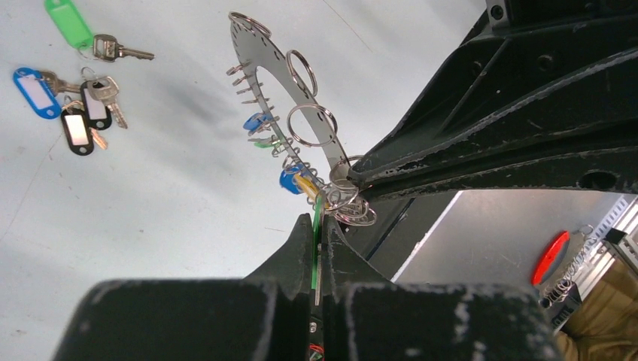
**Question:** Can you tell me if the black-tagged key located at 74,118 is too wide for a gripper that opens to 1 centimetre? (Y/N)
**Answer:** Y

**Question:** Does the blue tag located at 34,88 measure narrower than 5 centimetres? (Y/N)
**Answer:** Y

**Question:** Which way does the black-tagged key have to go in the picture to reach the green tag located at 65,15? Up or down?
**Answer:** up

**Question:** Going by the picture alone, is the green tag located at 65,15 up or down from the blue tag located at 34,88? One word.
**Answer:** up

